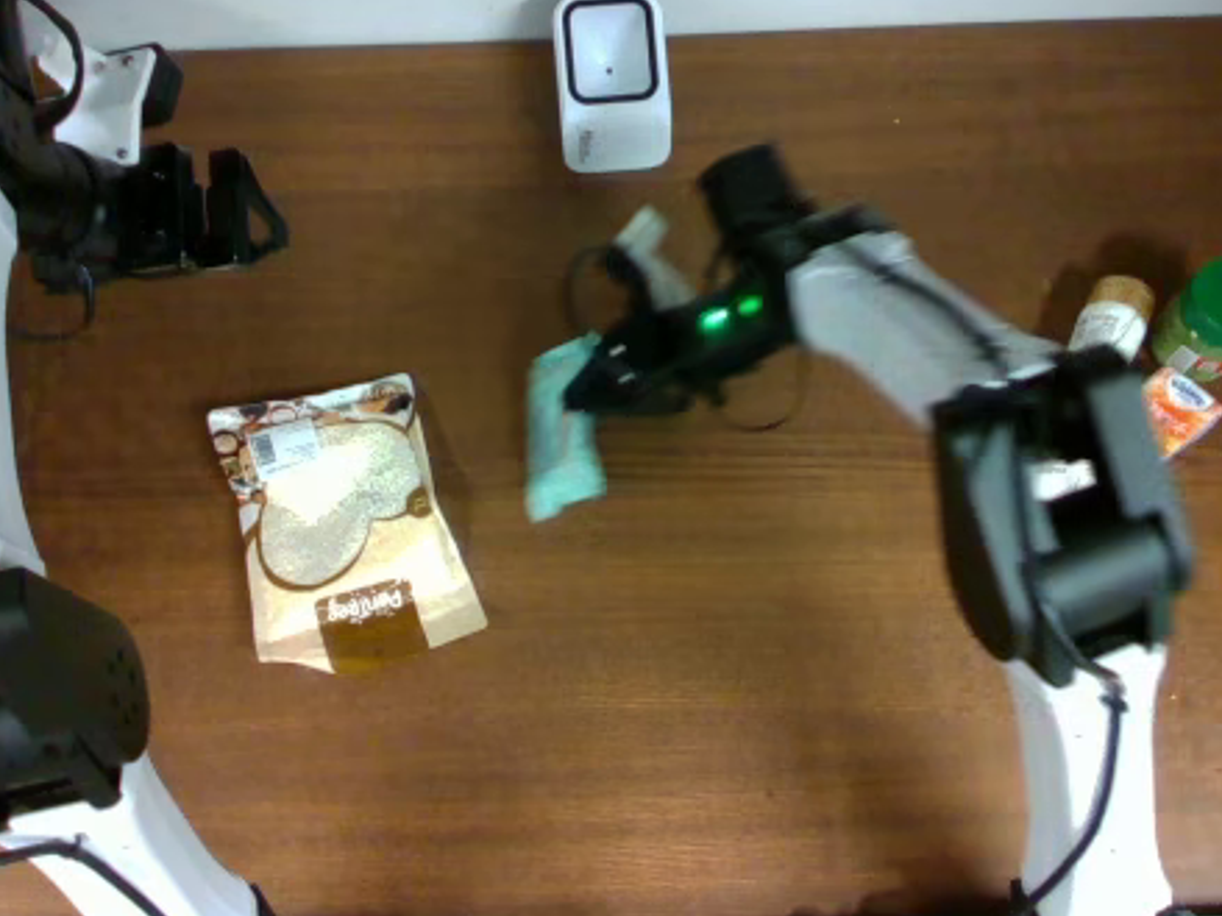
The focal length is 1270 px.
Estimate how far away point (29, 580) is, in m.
0.450
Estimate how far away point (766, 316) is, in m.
0.760
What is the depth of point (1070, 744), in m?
0.601
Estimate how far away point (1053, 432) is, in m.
0.588
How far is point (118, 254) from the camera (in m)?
0.683
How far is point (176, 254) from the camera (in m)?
0.679
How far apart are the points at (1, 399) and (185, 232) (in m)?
0.192
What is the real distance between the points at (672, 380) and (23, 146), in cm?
40.2
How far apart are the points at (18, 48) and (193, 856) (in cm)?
40.9
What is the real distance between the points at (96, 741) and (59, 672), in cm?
4.6
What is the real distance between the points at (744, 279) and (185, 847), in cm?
43.2
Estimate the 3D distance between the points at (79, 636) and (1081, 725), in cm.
44.2
